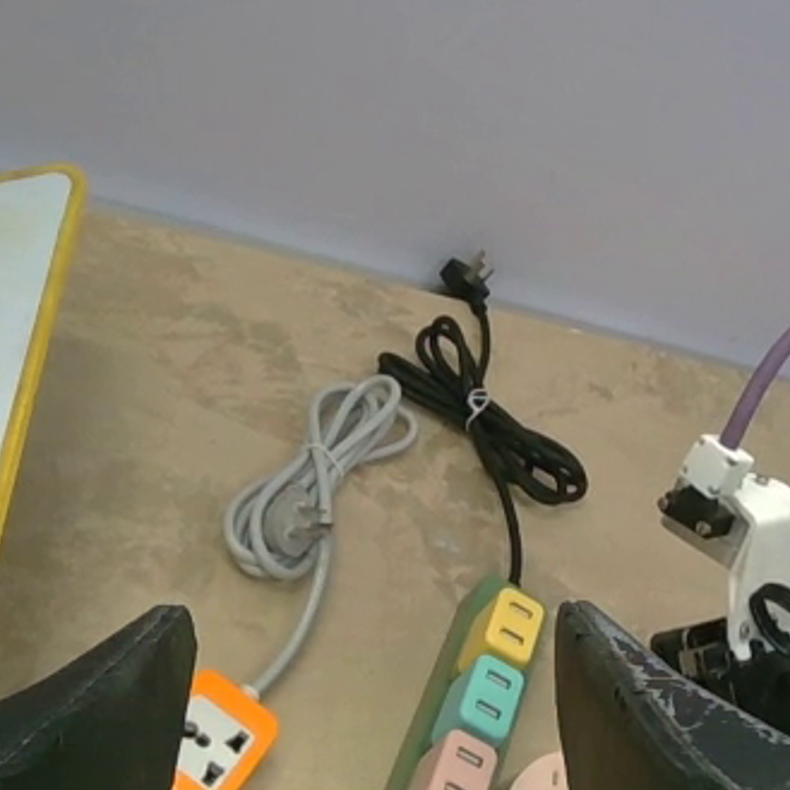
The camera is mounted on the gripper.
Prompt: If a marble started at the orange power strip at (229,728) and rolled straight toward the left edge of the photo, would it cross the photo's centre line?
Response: no

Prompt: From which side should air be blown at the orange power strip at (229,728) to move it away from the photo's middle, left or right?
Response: right

